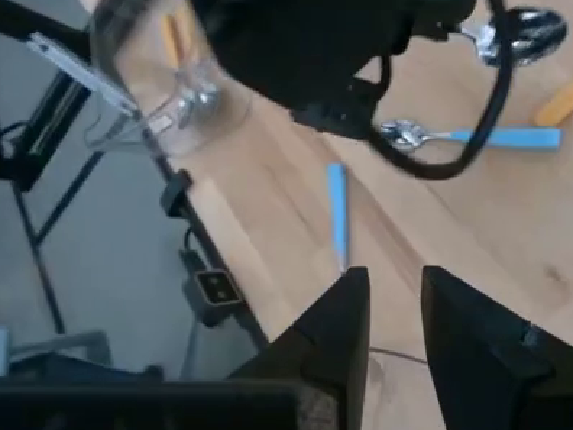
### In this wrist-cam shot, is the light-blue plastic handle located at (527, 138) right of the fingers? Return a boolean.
True

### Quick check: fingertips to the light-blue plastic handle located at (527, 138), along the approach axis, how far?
26.3cm.

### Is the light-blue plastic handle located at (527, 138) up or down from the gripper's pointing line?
Down.

